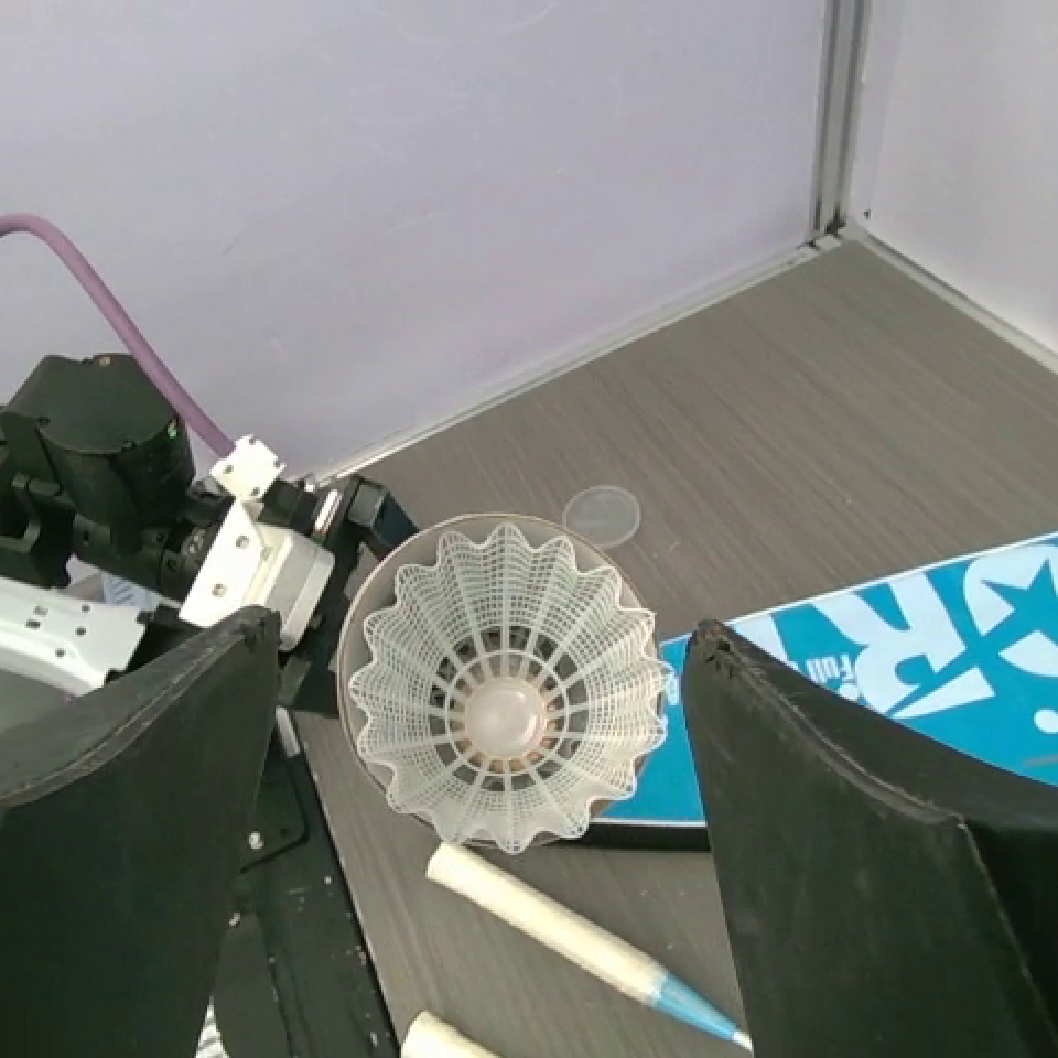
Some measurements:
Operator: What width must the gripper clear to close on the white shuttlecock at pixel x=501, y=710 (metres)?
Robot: 0.063 metres
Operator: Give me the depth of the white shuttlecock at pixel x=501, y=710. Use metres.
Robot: 0.184 metres
